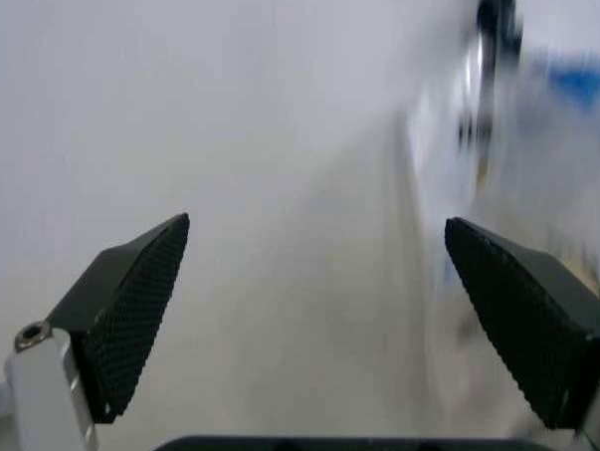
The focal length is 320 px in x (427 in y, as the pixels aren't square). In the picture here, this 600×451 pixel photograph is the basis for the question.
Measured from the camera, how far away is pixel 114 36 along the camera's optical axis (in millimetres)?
384

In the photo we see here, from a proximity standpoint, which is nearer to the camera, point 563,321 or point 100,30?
point 563,321

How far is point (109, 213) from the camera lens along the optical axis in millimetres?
414

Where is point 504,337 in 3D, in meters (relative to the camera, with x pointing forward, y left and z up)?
(0.096, -0.060, -0.025)

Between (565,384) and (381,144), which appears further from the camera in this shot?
(381,144)

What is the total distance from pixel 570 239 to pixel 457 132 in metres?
0.215

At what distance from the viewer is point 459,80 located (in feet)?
1.328

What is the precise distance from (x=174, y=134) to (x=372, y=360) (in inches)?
14.87

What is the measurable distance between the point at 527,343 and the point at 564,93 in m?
0.467

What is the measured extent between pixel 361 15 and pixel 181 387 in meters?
0.460

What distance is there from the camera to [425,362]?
51.8cm

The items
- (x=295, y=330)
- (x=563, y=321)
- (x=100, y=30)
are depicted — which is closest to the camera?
(x=563, y=321)

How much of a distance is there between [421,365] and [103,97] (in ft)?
1.756

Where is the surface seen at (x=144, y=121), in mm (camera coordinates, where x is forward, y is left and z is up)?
(404, 197, 98)

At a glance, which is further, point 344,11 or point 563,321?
point 344,11

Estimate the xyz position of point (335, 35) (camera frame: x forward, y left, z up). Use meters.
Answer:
(0.424, -0.047, 0.186)

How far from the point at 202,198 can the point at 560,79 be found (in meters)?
0.480

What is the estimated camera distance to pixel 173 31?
1.291ft

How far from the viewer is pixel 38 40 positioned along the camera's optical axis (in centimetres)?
37.2

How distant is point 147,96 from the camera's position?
1.312ft

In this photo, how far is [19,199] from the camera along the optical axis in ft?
1.297

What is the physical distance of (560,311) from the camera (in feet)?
0.253

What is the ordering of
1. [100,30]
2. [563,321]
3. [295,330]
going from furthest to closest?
[295,330]
[100,30]
[563,321]
